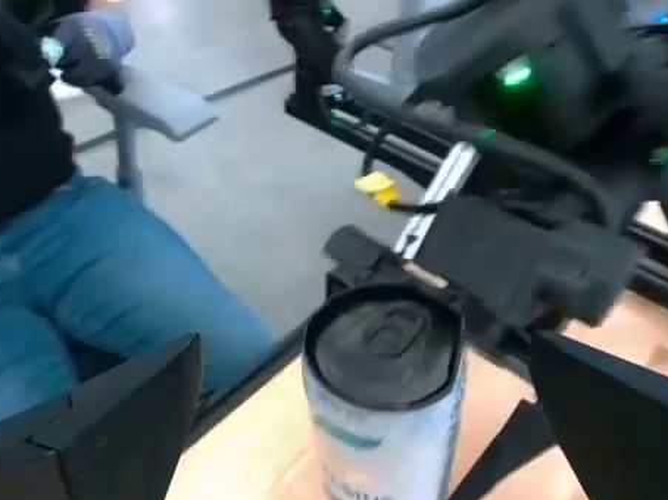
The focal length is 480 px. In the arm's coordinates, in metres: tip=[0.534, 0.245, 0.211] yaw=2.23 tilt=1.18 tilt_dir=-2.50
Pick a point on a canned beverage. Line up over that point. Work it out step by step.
Canned beverage: pixel (384, 375)
Spot straight below the gripper: (356, 446)
Error right in the picture ≈ 0.008 m
Error up in the picture ≈ 0.014 m
Picture right, in the arm's axes = (cos(yaw), sin(yaw)) = (cos(2.23), sin(2.23)) = (-0.612, 0.790)
Picture up, in the arm's axes = (-sin(yaw), cos(yaw)) = (-0.790, -0.612)
Move = error right * picture right + error up * picture up = 0.008 * (-0.612, 0.790) + 0.014 * (-0.790, -0.612) = (-0.016, -0.002) m
New position = tip + move = (0.534, 0.245) + (-0.016, -0.002) = (0.518, 0.243) m
Length of the move = sqrt((-0.016)^2 + (-0.002)^2) = 0.016 m
Lined up to begin with (within 0.02 m)? 0.016 < 0.02, so yes
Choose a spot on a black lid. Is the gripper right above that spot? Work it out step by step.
Black lid: pixel (384, 331)
Spot straight below the gripper: (356, 446)
Error right in the picture ≈ 0.010 m
Error up in the picture ≈ 0.030 m
Picture right, in the arm's axes = (cos(yaw), sin(yaw)) = (cos(2.23), sin(2.23)) = (-0.612, 0.790)
Picture up, in the arm's axes = (-sin(yaw), cos(yaw)) = (-0.790, -0.612)
Move = error right * picture right + error up * picture up = 0.010 * (-0.612, 0.790) + 0.030 * (-0.790, -0.612) = (-0.030, -0.010) m
New position = tip + move = (0.534, 0.245) + (-0.030, -0.010) = (0.504, 0.235) m
Length of the move = sqrt((-0.030)^2 + (-0.010)^2) = 0.032 m
Lined up (within 0.02 m)? 0.032 >= 0.02, so no
